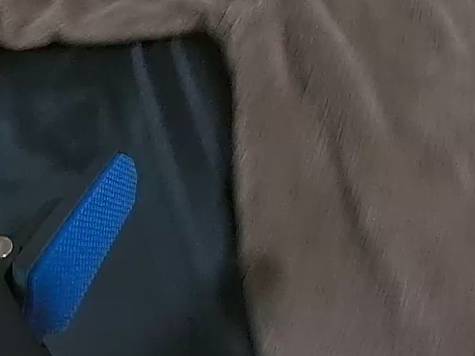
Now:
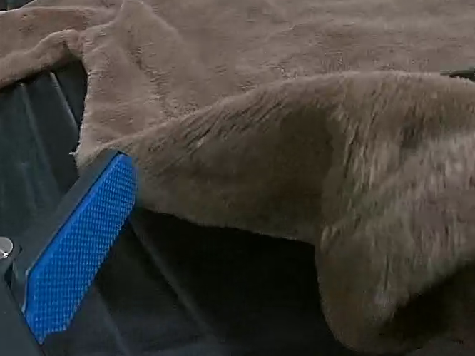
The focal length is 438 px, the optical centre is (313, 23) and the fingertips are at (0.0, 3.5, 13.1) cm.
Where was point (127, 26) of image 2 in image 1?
[283, 10]
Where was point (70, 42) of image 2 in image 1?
[213, 18]
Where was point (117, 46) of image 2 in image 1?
[273, 44]
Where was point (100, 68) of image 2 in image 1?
[256, 76]
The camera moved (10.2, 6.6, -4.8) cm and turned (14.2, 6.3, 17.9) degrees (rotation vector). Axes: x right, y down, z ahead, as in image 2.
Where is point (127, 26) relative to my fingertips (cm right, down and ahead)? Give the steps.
Same point in image 1: (283, 10)
Lens distortion: too large to triangulate
Depth by eye ≈ 31.4 cm
Right of the camera ≈ -14.3 cm
Down from the camera ≈ 0.2 cm
From the fingertips = (right, down, depth) - fingertips = (-14.3, 0.2, 31.4) - (0.0, 3.5, 13.1) = (-14.3, -3.3, 18.3) cm
Would closing now pinch that exact spot? no
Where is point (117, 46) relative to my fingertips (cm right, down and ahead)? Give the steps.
Same point in image 1: (273, 44)
Lens distortion: too large to triangulate
Depth by eye ≈ 28.8 cm
Right of the camera ≈ -13.9 cm
Down from the camera ≈ 1.6 cm
From the fingertips = (right, down, depth) - fingertips = (-13.9, 1.6, 28.8) - (0.0, 3.5, 13.1) = (-13.9, -1.9, 15.7) cm
Would closing now pinch that exact spot? no
